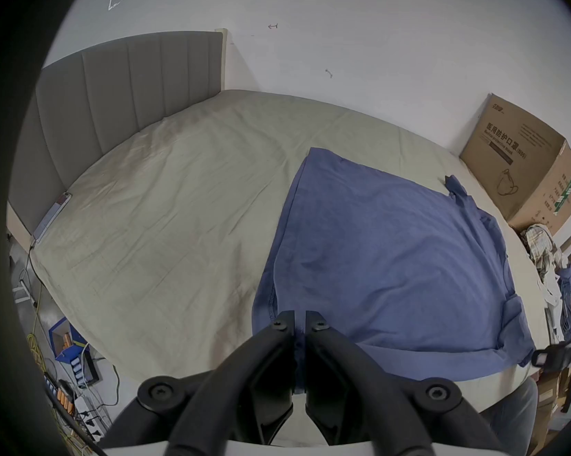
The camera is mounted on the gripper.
i need the depth for the point at (379, 81)
(in cm) Reply in plain English.
Answer: The point at (379, 81) is at a depth of 73.0 centimetres.
Okay, how far behind the point at (178, 81) does the point at (296, 70) sit (cm)? Reply in plain English.
Answer: The point at (296, 70) is more remote from the camera than the point at (178, 81) by 23.7 centimetres.
How far away does the point at (454, 311) sit from the point where this was shot (cm)? Reply in plain English.
Answer: The distance from the camera to the point at (454, 311) is 21.7 centimetres.
How do the point at (386, 212) and the point at (419, 133) compare, which is closer to the camera? Reply in plain English.
Answer: Between the point at (386, 212) and the point at (419, 133), the lens is nearest to the point at (386, 212).
what depth is the point at (373, 164) at
(in cm) Reply in plain English.
Answer: By my estimate, the point at (373, 164) is 47.0 centimetres from the camera.
Distance from the point at (419, 133) to the point at (379, 81) (cm)? Reply in plain English.
Answer: The vector from the point at (379, 81) to the point at (419, 133) has a length of 37.4 centimetres.
